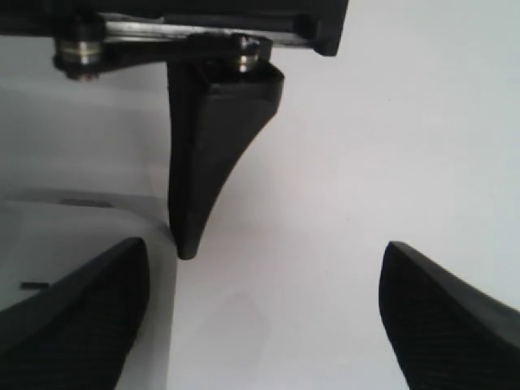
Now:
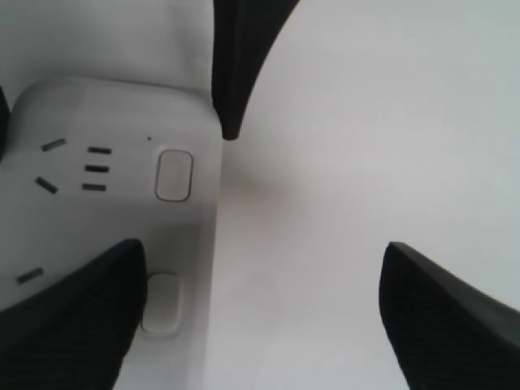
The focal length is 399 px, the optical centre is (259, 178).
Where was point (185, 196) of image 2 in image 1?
hidden
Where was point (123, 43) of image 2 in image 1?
[73, 150]
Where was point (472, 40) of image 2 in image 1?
[427, 139]
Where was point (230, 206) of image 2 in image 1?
[186, 329]
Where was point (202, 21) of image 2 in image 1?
[160, 125]
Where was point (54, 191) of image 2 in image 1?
out of view
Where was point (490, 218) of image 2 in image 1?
hidden
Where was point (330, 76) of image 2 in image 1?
[291, 179]
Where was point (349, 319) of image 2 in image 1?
out of view
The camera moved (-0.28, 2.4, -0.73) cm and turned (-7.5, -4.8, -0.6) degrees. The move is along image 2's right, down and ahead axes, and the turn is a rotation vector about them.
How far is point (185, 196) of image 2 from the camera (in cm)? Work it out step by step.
Match in image 1: hidden, so can't triangulate
Depth ≈ 13.8 cm
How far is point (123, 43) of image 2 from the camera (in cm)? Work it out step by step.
Match in image 1: (73, 150)
Lens distortion: small
Corrected for the turn = (73, 150) rotated by (7.5, 4.8, 0.6) degrees = (110, 97)
Disparity in y = 97 − 43 = 54 px
Pixels from centre = 97 − 178 = -81 px
Depth = (focal length × move down − pixels from centre × move ahead) / disparity = (399 × 2.4 − (-81) × (-0.73)) / 54 = (957.6 − 59.13) / 54 = 898.47 / 54 = 16.6 cm
